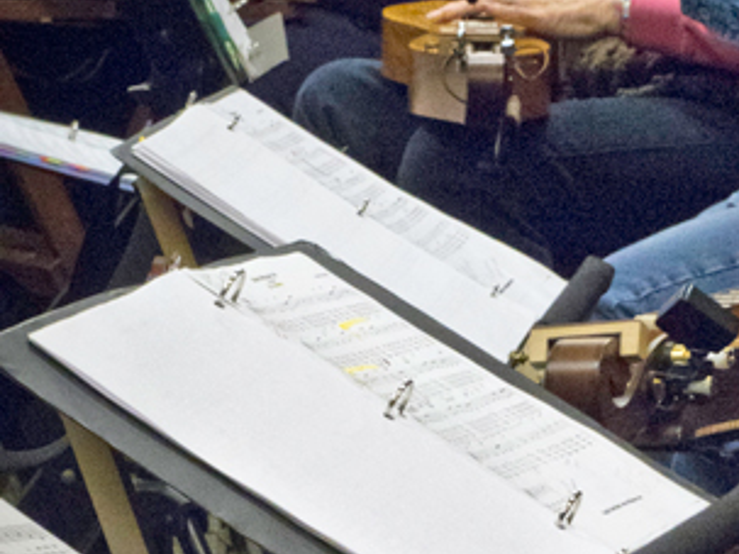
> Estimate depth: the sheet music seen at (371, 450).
About 0.926 m
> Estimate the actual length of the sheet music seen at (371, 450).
About 0.270 m
